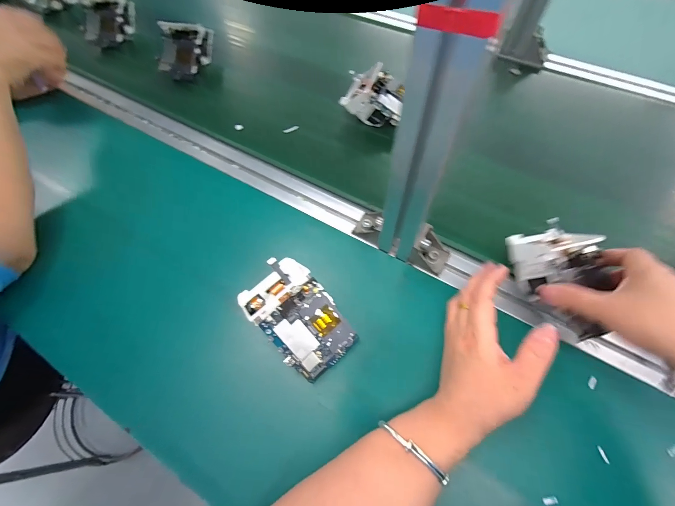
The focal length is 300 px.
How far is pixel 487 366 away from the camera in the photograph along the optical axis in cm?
24.7

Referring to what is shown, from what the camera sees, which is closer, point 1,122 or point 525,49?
point 1,122

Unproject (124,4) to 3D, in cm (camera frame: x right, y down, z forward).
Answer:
(-39.8, -46.4, 56.8)

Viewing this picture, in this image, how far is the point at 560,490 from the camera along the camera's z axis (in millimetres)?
268

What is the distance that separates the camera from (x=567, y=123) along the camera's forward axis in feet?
1.746

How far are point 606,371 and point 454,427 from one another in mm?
185

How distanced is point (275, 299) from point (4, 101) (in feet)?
1.361

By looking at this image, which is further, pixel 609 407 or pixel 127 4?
pixel 127 4

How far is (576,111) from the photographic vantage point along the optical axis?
521mm

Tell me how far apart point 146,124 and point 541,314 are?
61.7 cm

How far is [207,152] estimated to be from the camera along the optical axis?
46.2 centimetres

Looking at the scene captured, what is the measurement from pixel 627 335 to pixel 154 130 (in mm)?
621

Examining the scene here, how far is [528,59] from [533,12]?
6.5 cm

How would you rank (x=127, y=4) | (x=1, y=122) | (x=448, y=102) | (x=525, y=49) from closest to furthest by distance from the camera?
(x=448, y=102) < (x=1, y=122) < (x=525, y=49) < (x=127, y=4)

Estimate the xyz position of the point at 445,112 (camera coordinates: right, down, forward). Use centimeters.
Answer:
(6.7, -8.7, 18.8)

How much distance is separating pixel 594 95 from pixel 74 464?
144.6 centimetres

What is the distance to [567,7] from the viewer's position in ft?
3.201

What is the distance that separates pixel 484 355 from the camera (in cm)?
25.0

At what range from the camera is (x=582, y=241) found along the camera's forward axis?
306 mm

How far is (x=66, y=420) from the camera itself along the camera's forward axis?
78.8 centimetres

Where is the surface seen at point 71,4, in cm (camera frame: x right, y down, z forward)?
(-54.7, -51.1, 62.6)

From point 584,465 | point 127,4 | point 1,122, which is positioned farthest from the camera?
point 127,4

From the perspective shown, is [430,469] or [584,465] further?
[584,465]
